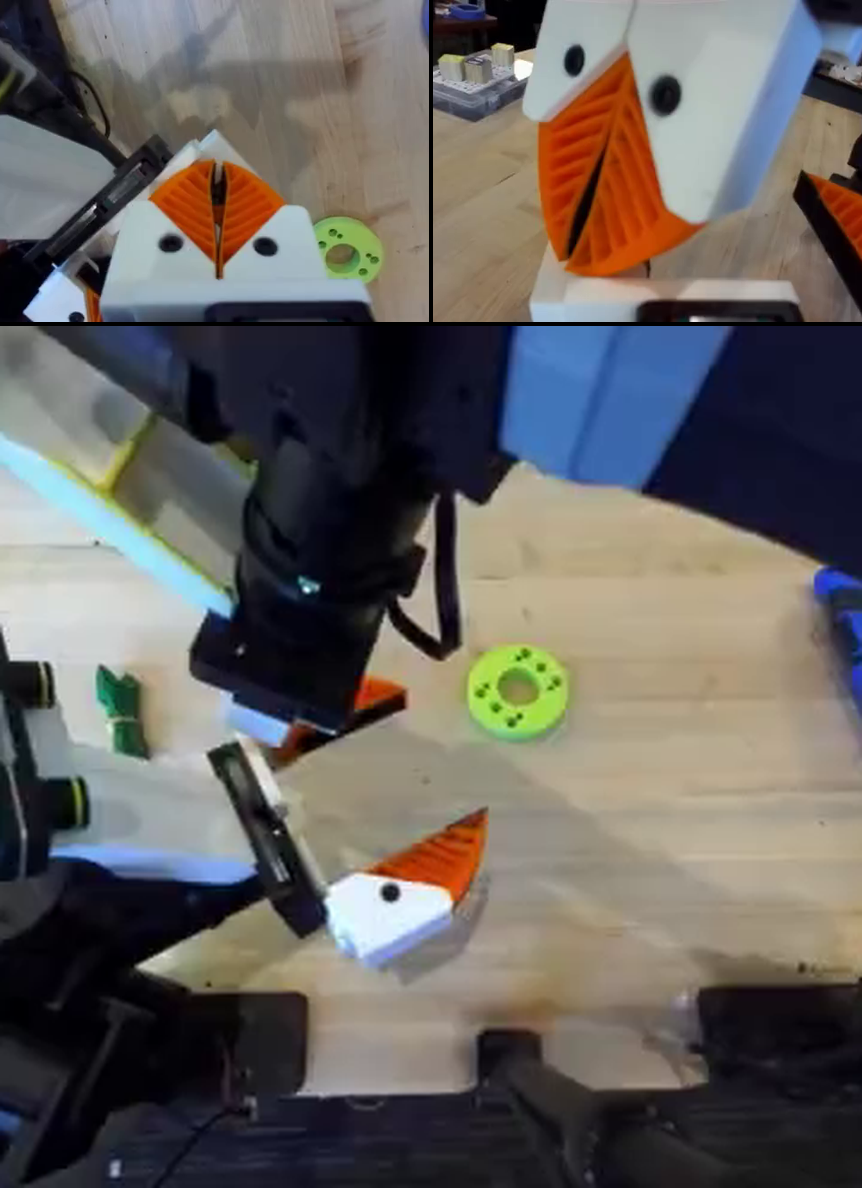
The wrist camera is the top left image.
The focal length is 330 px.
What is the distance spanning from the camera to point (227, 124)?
0.367 metres

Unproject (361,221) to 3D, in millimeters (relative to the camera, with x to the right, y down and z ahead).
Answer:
(170, 70, 382)

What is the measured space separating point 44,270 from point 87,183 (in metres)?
0.075

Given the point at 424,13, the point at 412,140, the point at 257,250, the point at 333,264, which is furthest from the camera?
the point at 333,264

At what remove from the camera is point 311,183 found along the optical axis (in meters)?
0.376

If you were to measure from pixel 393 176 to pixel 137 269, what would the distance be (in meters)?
0.332

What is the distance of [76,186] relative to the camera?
174mm

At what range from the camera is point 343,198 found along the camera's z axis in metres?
0.377

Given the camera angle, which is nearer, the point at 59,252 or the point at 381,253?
the point at 59,252

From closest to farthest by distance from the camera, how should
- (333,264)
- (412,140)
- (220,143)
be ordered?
(220,143), (412,140), (333,264)

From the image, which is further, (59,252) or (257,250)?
(59,252)

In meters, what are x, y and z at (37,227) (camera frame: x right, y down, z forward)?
(-0.096, 0.036, 0.176)

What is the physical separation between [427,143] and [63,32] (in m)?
0.414

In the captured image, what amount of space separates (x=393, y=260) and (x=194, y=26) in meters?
0.351

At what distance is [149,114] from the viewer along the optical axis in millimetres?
371

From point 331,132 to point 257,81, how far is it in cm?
9.8

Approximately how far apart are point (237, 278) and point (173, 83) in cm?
27.7

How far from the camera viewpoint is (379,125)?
0.353 m

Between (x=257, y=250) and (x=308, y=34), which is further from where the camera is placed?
(x=308, y=34)

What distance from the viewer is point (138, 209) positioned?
152 millimetres

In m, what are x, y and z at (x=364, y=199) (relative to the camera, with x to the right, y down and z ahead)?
(0.170, 0.043, 0.375)

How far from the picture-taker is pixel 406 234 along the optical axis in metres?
0.381

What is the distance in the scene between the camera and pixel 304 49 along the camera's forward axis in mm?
340
